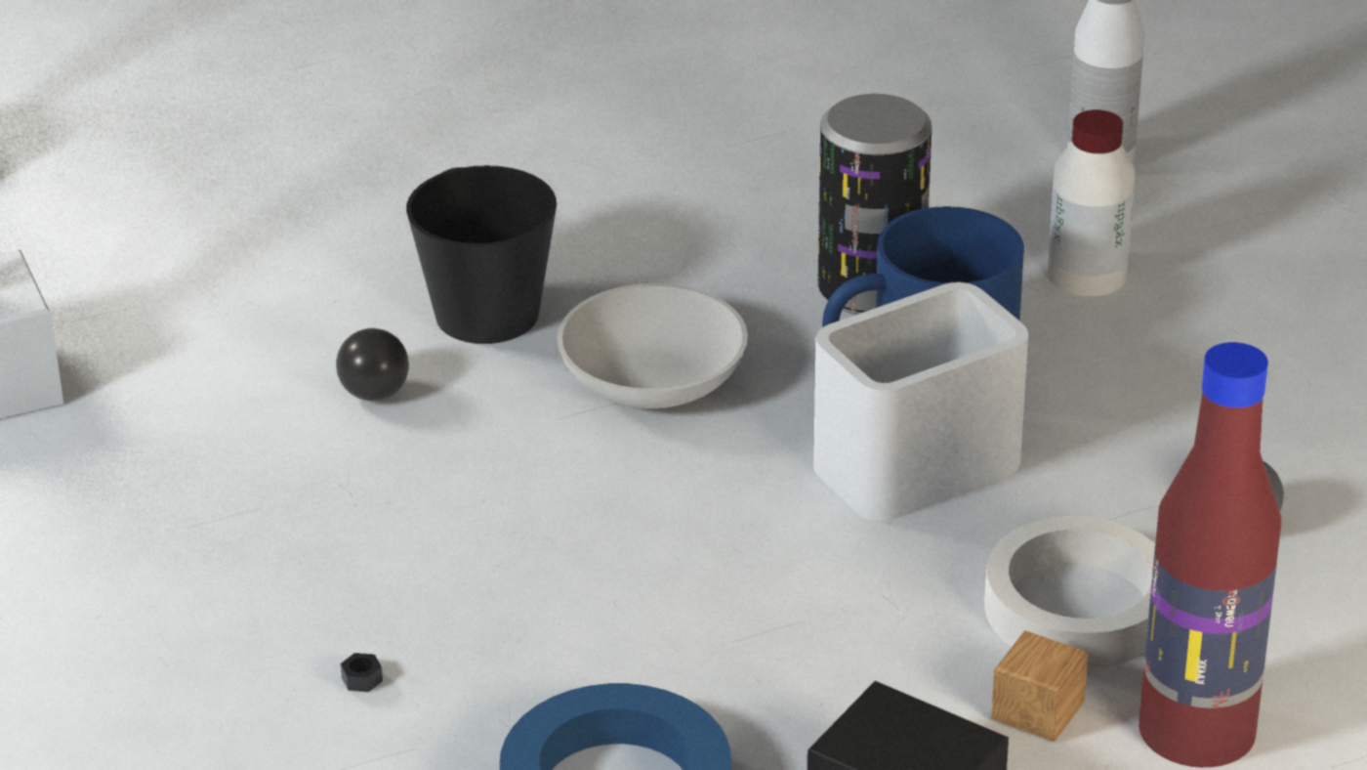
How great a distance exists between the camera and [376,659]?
1.753 m

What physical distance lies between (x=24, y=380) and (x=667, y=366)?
0.374 metres

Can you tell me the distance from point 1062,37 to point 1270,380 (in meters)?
0.417

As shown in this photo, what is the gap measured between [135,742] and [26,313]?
31.4cm

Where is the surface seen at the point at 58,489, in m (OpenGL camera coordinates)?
(-0.354, -0.059, -1.893)

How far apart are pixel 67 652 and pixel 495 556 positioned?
0.237m

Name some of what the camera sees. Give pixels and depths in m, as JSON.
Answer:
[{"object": "can", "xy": [867, 184], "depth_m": 1.967}, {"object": "bottle", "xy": [1213, 576], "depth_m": 1.622}]

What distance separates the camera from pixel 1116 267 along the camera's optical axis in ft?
6.678

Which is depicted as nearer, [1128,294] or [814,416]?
[814,416]

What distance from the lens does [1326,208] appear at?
6.956 ft

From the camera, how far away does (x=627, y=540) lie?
184.9 cm

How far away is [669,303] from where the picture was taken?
2001mm

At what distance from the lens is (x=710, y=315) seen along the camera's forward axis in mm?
1990

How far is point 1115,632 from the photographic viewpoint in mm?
1746

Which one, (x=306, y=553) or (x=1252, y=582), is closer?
(x=1252, y=582)

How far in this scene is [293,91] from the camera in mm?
2251

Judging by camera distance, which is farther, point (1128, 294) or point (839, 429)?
point (1128, 294)

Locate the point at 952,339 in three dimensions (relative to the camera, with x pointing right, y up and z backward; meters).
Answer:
(0.154, 0.026, -1.909)
